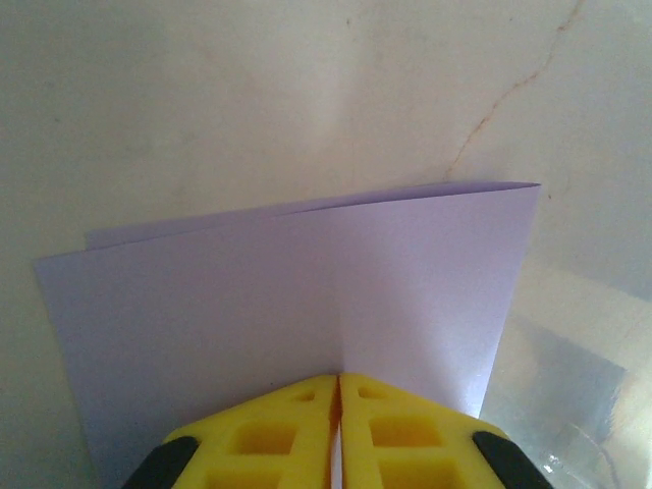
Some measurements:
The paper at pixel (179, 326) is located 4 cm from the end effector's fingertips.
